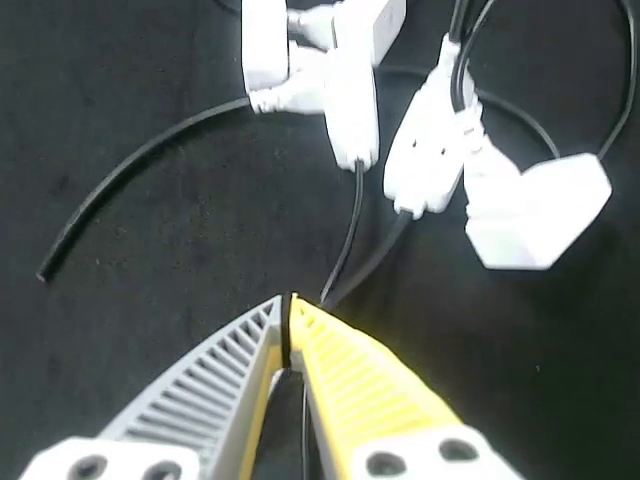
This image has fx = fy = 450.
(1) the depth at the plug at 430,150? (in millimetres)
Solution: 183mm
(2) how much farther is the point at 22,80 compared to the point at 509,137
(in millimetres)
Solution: 41mm
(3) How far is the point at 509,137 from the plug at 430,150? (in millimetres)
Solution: 49mm
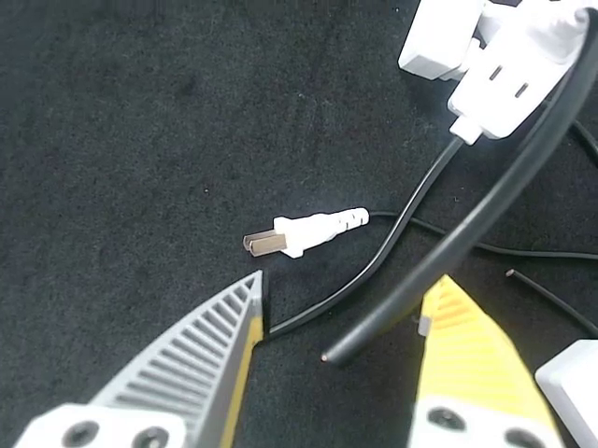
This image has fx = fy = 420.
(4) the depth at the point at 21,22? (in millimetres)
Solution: 200mm
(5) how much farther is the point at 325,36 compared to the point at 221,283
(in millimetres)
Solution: 28mm
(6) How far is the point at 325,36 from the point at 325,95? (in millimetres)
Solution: 31mm
